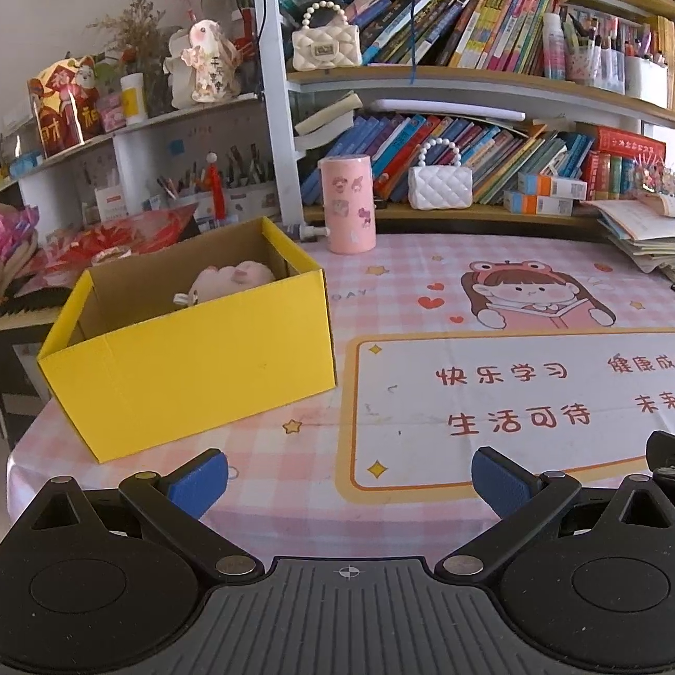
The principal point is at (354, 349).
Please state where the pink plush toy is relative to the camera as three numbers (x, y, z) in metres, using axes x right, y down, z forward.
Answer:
(-0.124, -0.081, 0.389)
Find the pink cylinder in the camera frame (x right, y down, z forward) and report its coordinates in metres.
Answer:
(-0.004, -0.246, 0.591)
